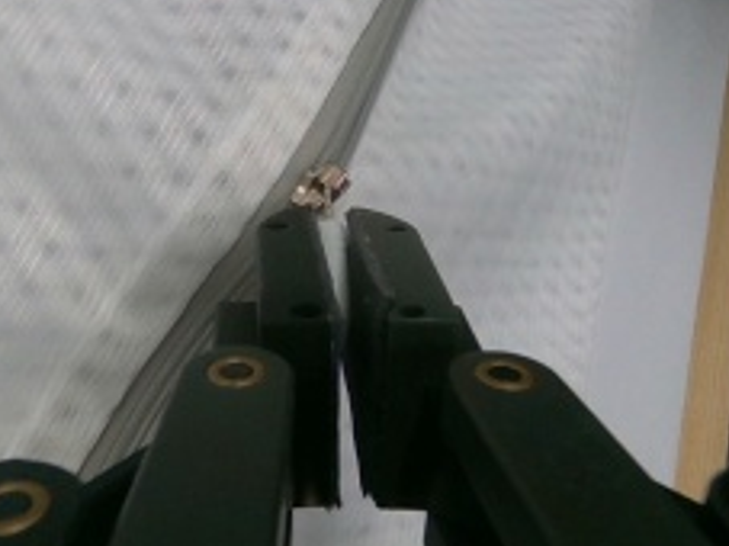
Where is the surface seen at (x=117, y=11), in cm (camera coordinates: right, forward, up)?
(-5.5, 15.2, 5.9)

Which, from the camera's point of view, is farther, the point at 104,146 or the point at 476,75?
the point at 476,75

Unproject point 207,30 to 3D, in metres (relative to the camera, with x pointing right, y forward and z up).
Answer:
(-0.037, 0.159, 0.056)

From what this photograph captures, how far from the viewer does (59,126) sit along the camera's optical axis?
0.443ft

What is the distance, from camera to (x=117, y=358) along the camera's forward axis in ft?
0.407

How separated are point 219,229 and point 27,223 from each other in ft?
0.121

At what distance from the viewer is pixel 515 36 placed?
204mm

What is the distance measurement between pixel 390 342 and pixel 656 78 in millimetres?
181

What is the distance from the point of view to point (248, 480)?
59 mm

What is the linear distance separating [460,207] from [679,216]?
0.236ft

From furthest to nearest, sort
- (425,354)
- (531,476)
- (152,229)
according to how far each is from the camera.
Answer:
(152,229), (425,354), (531,476)

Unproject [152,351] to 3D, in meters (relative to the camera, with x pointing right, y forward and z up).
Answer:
(-0.039, 0.125, -0.015)

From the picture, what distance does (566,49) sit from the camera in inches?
8.34

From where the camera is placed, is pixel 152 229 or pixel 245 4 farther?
pixel 245 4

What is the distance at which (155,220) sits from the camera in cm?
13.6

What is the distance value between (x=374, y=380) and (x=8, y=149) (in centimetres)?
9.0

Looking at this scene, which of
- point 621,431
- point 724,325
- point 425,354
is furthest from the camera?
point 724,325

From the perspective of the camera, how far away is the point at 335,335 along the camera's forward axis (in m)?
0.087

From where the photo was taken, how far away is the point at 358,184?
0.160 metres

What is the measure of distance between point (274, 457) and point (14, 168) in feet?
0.312

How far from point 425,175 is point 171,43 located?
0.217 ft

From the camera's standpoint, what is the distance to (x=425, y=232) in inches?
6.42

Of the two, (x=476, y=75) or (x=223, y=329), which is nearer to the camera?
(x=223, y=329)
